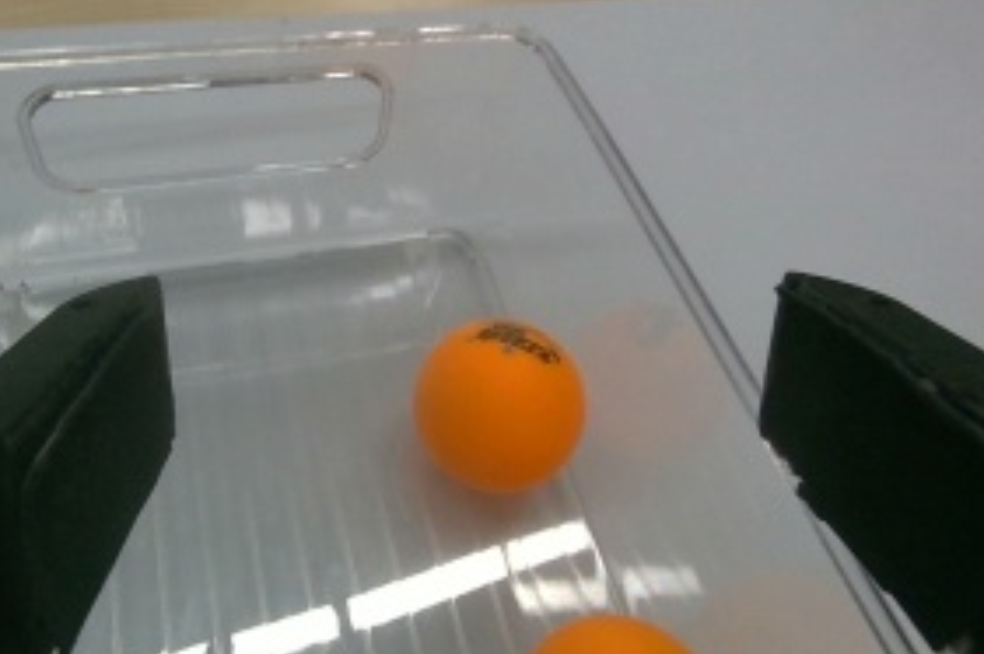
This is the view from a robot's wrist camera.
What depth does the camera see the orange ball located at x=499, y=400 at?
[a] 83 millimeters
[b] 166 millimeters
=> b
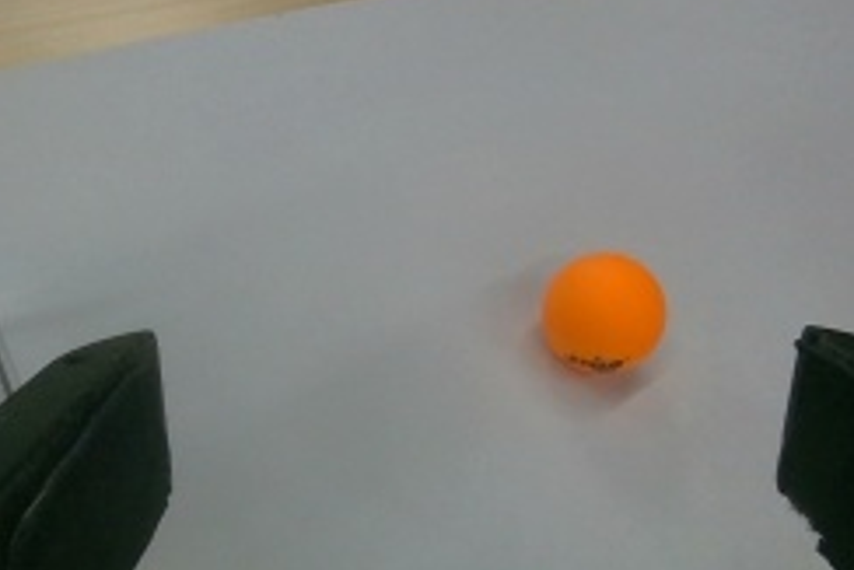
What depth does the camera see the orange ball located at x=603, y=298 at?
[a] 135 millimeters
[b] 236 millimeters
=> b
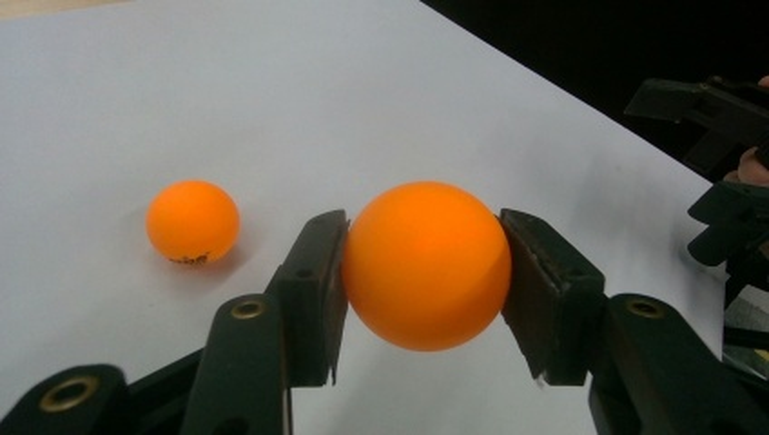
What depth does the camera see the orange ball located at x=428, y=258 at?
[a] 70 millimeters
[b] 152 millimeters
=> a
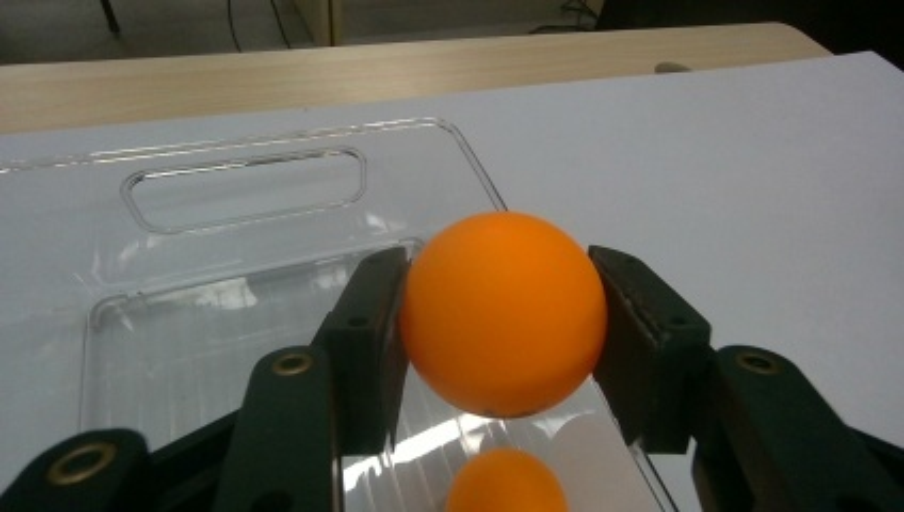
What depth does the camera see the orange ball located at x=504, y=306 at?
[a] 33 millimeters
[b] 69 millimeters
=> b
